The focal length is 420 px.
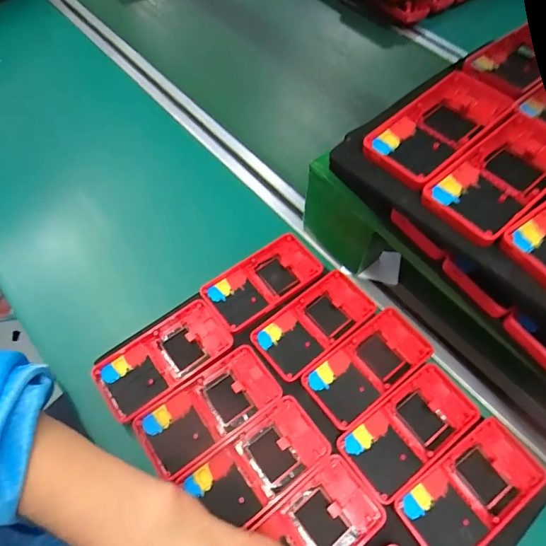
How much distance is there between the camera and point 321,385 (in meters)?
0.39

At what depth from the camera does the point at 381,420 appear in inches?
14.51

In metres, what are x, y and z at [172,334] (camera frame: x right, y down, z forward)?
(-0.100, 0.061, 0.412)

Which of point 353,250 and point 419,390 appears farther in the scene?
point 353,250

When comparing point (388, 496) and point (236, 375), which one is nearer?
point (388, 496)

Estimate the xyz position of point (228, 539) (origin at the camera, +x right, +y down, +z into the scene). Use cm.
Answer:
(-2.8, 16.7, 26.1)

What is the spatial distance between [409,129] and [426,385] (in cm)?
23.4

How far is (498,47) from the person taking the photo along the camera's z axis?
42.0cm

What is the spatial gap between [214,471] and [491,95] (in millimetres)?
408

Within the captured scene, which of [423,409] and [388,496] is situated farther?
[423,409]

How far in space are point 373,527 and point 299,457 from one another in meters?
0.07

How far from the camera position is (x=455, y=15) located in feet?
2.79

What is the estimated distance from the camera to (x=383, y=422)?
1.207 ft

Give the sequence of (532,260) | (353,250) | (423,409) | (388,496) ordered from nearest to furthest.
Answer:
(532,260) < (388,496) < (423,409) < (353,250)

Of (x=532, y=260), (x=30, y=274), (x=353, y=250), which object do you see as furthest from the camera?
(x=30, y=274)

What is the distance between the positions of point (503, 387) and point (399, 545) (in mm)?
214

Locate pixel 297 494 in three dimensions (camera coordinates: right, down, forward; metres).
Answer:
(0.020, 0.181, 0.339)

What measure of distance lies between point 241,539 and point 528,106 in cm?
41.1

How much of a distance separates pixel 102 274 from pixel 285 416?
1038 mm

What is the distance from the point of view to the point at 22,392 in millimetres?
307

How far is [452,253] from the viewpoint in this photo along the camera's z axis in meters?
0.33

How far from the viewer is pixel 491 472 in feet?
1.17

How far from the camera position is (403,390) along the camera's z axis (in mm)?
386
